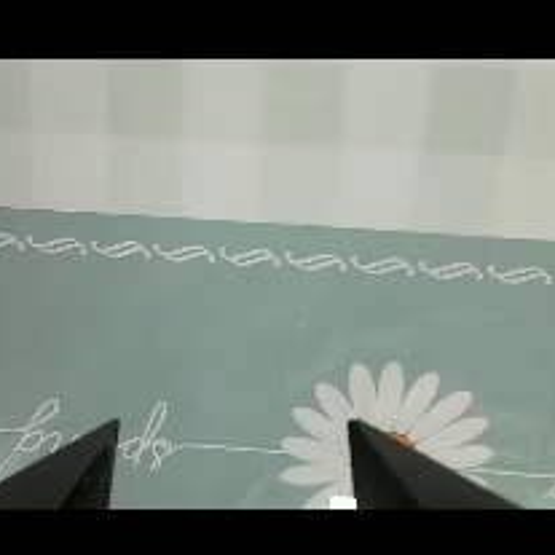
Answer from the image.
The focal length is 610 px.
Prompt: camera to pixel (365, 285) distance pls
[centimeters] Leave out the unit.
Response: 34.8

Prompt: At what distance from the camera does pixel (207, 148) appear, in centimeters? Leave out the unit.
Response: 33.1

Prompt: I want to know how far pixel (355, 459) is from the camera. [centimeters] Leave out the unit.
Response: 18.7

